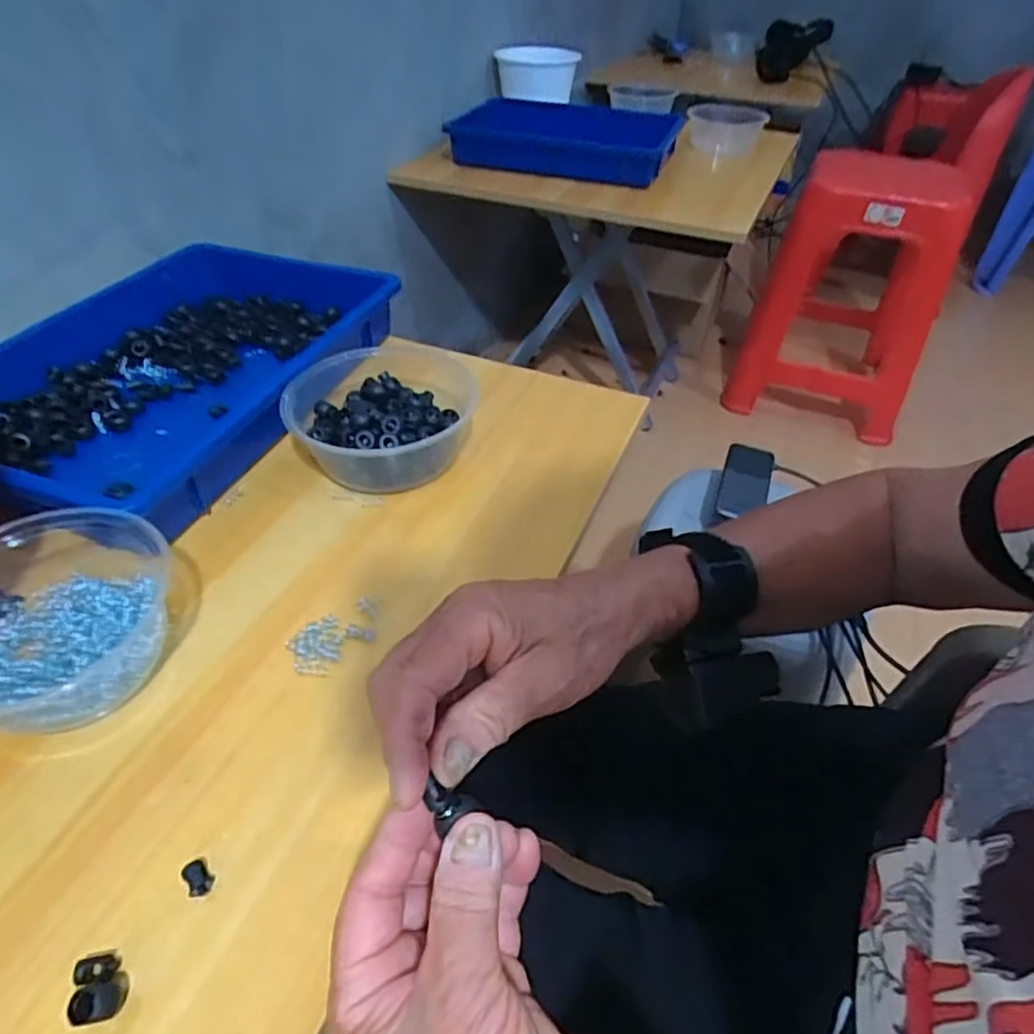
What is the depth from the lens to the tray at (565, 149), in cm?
115.6
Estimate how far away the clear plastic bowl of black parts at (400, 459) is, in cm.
52.6
